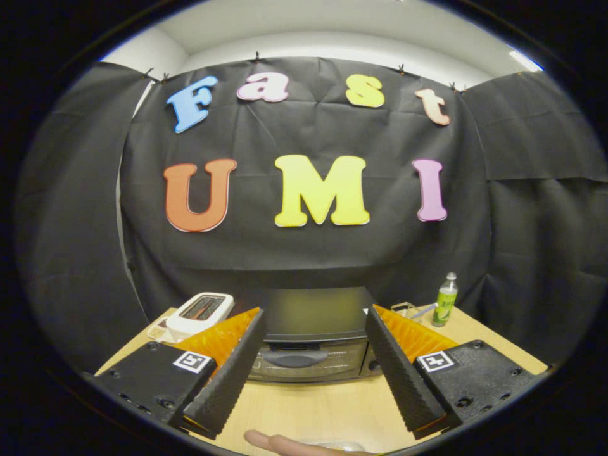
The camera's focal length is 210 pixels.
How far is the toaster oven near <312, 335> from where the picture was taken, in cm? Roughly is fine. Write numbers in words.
Twenty-nine centimetres
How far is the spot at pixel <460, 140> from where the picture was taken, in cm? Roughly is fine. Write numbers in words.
Seventy-three centimetres
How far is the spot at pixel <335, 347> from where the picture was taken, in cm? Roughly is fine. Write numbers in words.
Twenty-eight centimetres
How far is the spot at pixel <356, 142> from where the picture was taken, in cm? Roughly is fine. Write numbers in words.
Seventy-five centimetres
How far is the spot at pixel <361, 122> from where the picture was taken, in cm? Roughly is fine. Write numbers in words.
Seventy-five centimetres
